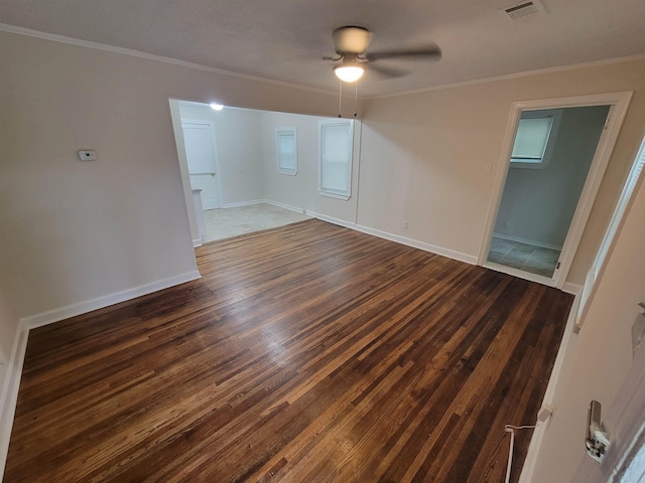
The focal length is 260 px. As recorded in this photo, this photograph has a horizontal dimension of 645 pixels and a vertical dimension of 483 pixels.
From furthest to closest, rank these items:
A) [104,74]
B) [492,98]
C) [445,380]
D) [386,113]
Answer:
[386,113]
[492,98]
[104,74]
[445,380]

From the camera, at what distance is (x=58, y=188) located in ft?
7.51

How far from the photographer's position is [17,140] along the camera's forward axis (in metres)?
2.06

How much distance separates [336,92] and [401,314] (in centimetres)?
348

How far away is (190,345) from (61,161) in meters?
1.95

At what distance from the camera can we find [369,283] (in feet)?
10.5

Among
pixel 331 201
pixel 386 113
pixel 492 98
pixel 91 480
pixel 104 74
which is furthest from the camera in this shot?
pixel 331 201

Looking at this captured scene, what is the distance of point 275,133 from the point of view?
21.6 feet

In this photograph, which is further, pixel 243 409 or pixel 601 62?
pixel 601 62

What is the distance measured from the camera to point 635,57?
2.32 meters

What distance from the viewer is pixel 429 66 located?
2.70m

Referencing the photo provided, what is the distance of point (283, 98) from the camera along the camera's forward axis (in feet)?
11.6

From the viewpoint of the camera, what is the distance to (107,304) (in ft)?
8.87

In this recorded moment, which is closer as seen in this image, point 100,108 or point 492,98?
point 100,108

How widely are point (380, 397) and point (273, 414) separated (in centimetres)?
70

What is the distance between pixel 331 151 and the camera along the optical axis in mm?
5383

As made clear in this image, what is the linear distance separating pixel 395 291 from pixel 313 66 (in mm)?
2623

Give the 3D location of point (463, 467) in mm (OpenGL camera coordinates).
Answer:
(736, -1184, -1368)

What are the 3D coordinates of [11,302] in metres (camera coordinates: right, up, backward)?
(-2.64, -0.52, -2.22)

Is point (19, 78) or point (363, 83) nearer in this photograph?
point (19, 78)

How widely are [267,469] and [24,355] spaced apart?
2.20m

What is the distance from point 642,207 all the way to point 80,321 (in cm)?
384

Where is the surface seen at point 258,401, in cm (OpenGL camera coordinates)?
(-42, -105, -171)
